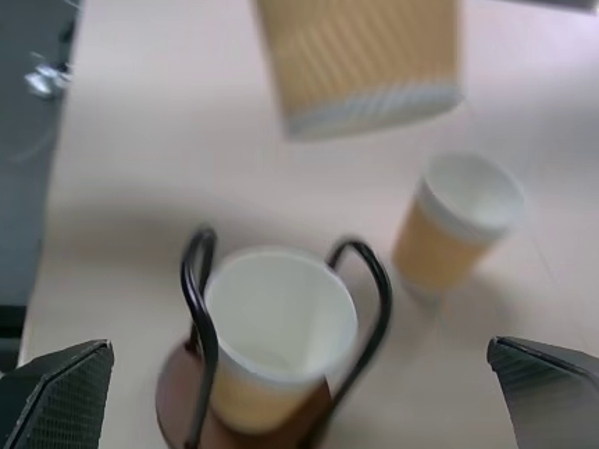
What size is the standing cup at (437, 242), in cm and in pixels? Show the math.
Actual size ≈ 10.1 cm
Endpoints: (407, 286), (493, 164)
Apparent size = √((493 - 407)² + (286 - 164)²) = 149 px
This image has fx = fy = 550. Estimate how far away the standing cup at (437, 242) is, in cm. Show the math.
Distance from the camera = focal length × actual size / apparent size = 550 × 10.1 / 149 = 37.3 cm
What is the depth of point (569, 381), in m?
0.080
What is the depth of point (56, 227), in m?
0.380
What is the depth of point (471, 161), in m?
0.368
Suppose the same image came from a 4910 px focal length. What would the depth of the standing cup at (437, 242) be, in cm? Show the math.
Distance from the camera = focal length × actual size / apparent size = 4910 × 10.1 / 149 = 332.8 cm
